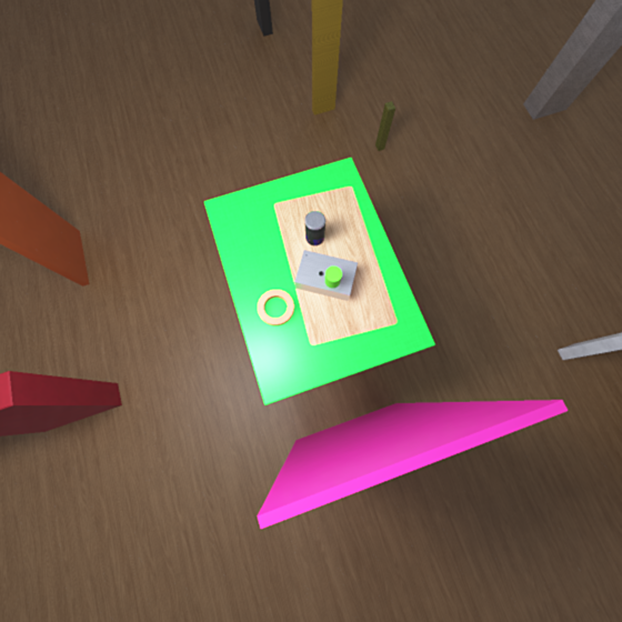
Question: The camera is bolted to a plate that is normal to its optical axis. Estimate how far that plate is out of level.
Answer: roughly 15°

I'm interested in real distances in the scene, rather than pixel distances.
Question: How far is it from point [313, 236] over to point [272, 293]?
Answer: roughly 228 millimeters

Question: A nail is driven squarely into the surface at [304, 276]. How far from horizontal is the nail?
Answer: roughly 90°

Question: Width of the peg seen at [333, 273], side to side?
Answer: roughly 50 millimeters

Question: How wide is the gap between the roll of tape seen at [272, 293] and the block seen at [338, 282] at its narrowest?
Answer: roughly 35 millimeters

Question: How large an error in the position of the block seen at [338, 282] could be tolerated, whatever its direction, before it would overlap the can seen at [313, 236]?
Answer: roughly 47 millimeters

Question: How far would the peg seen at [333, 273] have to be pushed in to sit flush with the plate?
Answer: roughly 60 millimeters

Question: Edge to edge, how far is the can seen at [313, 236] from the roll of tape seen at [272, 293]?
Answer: roughly 193 millimeters

